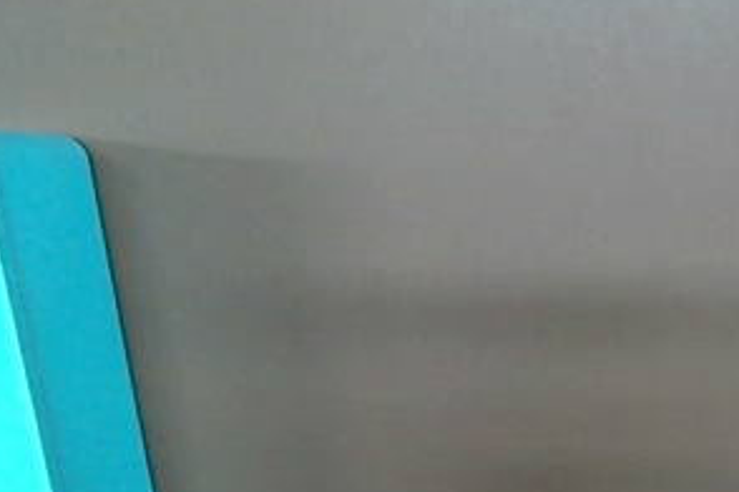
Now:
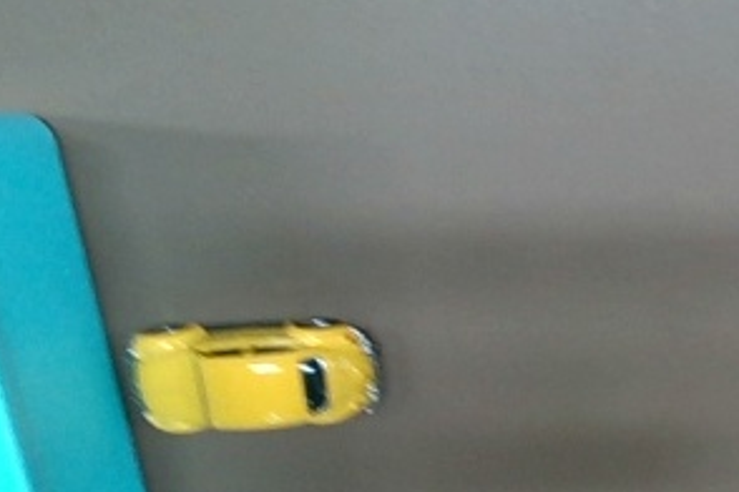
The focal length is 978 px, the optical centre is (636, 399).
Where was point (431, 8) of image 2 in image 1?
[411, 52]
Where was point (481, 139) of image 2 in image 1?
[453, 166]
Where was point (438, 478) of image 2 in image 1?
[410, 470]
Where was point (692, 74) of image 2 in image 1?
[640, 113]
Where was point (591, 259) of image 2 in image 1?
[550, 276]
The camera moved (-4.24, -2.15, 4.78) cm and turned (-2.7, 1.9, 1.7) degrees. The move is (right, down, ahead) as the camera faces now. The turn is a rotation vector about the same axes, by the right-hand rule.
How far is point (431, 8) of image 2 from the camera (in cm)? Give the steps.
Match in image 1: (411, 52)
Lens distortion: small
With the camera's turn undone = (411, 52) rotated by (2.7, -1.9, -1.7) degrees = (361, 4)
Shift in x = 361 − 431 = -70 px
Pixels from centre = 361 − 636 = -275 px
Depth = (focal length × move right − pixels from centre × move ahead) ÷ shift = (978 × (-4.24) − (-275) × 4.78) ÷ (-70) = (-4146.72 − (-1314.5)) ÷ (-70) = -2832.22 ÷ (-70) = 40.5 cm
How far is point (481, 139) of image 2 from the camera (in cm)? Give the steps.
Match in image 1: (453, 166)
Lens distortion: small
With the camera's turn undone = (453, 166) rotated by (2.7, -1.9, -1.7) degrees = (409, 121)
Shift in x = 409 − 481 = -72 px
Pixels from centre = 409 − 636 = -227 px
Depth = (focal length × move right − pixels from centre × move ahead) ÷ shift = (978 × (-4.24) − (-227) × 4.78) ÷ (-72) = (-4146.72 − (-1085.06)) ÷ (-72) = -3061.66 ÷ (-72) = 42.5 cm
